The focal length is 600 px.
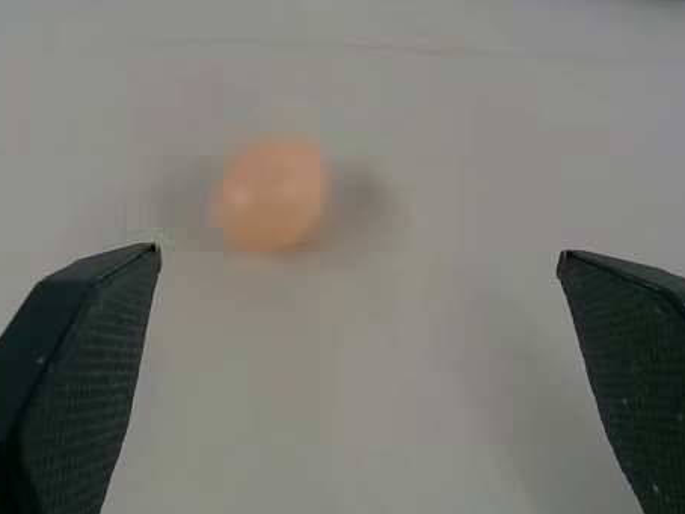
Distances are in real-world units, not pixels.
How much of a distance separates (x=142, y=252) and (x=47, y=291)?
0.02 meters

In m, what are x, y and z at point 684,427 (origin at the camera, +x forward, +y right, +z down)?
(0.070, 0.039, 0.020)

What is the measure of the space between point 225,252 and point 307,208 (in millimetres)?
37

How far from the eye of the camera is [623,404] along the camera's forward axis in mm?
82

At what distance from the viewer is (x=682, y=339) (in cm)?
7.1

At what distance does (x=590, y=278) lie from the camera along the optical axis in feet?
0.30

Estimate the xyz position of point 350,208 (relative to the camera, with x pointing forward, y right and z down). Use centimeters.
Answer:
(23.7, 0.3, -1.9)

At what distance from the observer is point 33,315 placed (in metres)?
0.07

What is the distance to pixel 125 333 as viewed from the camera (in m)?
0.08

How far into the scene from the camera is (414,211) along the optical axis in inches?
9.34

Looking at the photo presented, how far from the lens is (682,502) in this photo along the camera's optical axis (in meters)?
0.07

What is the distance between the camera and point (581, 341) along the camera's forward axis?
0.10m

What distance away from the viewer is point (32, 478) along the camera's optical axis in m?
0.06

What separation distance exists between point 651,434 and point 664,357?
0.01 meters

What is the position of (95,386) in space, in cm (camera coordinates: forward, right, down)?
(7.2, -3.0, 1.6)
